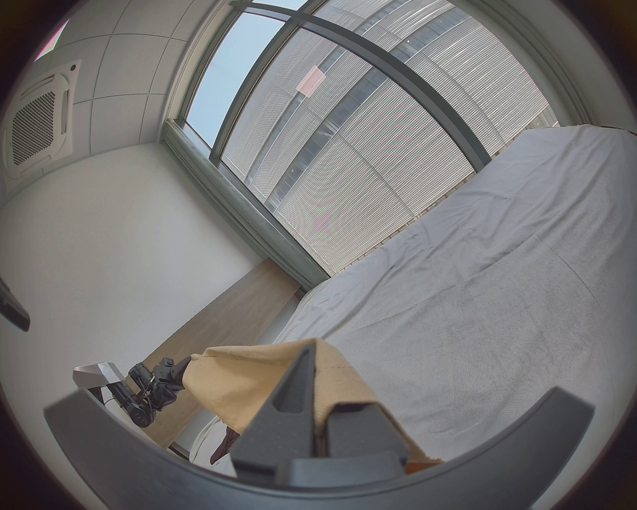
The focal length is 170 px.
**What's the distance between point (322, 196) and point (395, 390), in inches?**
48.4

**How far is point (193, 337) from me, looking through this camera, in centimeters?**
81.1

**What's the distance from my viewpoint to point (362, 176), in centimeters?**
107.8

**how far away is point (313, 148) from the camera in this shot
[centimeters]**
111.7

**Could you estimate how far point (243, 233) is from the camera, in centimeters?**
149.4

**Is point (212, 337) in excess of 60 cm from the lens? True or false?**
True.

